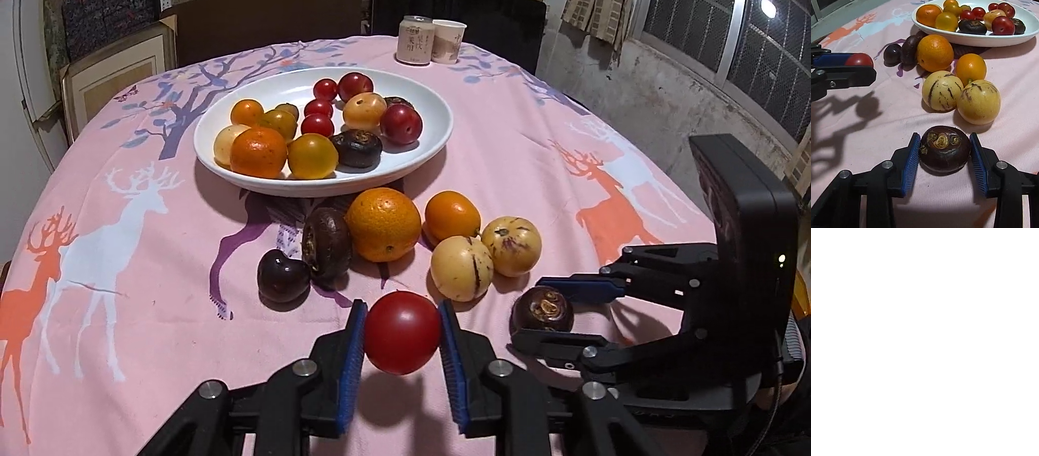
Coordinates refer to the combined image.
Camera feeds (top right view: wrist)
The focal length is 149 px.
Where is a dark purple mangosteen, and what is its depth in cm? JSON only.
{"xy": [945, 153], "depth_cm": 10.1}
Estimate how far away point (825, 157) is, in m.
0.114
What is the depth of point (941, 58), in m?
0.163
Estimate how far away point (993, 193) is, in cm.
6.4
